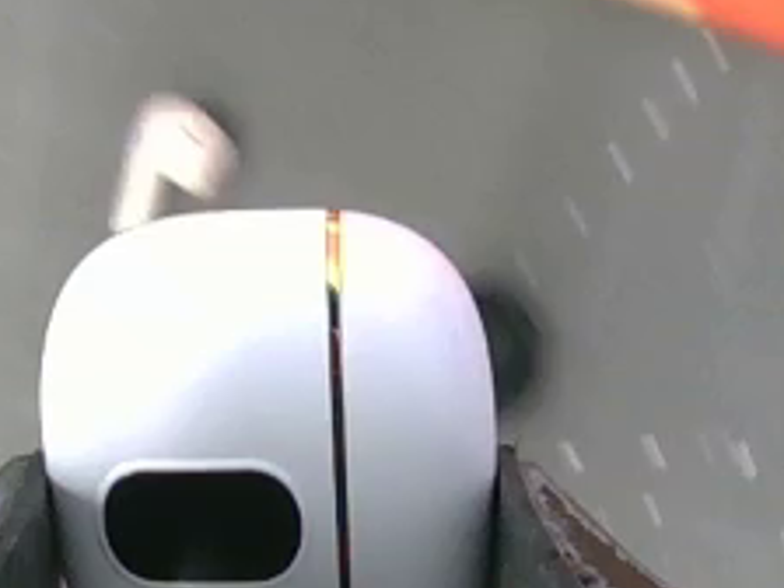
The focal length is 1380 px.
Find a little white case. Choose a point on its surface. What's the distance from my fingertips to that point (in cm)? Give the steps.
Where the fingertips would meet: pixel (283, 491), depth ≈ 14.9 cm
Little white case: pixel (250, 460), depth ≈ 12.7 cm
Forward = object depth − fingertip depth = 12.7 − 14.9 = -2.2 cm
Right of the fingertips ≈ -0.3 cm
Down from the fingertips ≈ -0.6 cm
Distance = √(forward² + right² + down²) = √((-2.2)² + (-0.3)² + (-0.6)²) = 2.3 cm
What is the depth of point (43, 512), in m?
0.130
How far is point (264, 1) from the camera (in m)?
0.285
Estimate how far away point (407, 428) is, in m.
0.128
